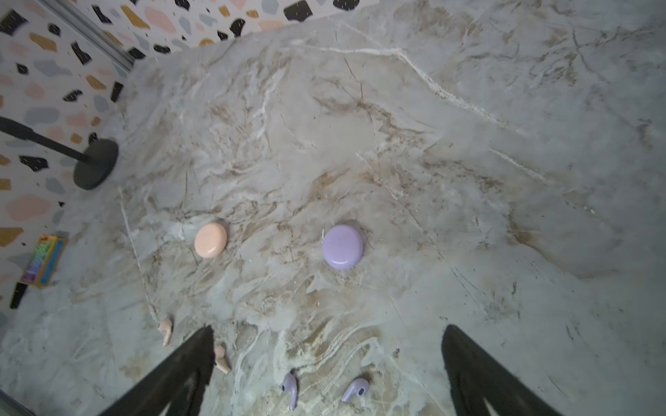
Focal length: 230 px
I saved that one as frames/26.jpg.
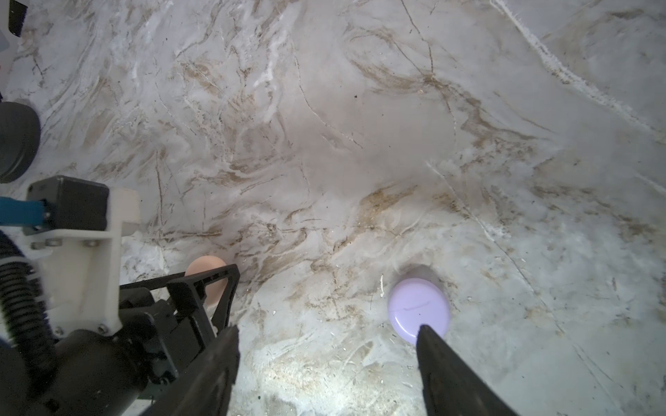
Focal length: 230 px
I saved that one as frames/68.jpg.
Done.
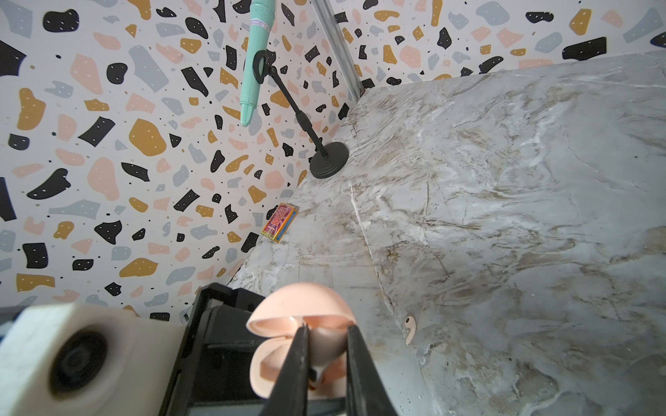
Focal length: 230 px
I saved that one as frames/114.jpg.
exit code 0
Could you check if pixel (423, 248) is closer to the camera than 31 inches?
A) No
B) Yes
B) Yes

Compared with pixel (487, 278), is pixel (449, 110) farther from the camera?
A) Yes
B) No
A) Yes

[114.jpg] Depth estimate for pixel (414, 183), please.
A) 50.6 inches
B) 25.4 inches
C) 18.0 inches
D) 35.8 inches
C) 18.0 inches

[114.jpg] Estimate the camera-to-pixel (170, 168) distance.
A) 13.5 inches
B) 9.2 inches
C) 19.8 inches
C) 19.8 inches

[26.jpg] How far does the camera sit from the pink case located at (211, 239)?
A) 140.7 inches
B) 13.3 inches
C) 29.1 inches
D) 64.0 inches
B) 13.3 inches

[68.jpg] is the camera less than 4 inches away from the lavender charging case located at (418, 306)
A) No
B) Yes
A) No

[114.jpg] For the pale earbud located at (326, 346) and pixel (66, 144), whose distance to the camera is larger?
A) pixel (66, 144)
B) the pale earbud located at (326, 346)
A) pixel (66, 144)

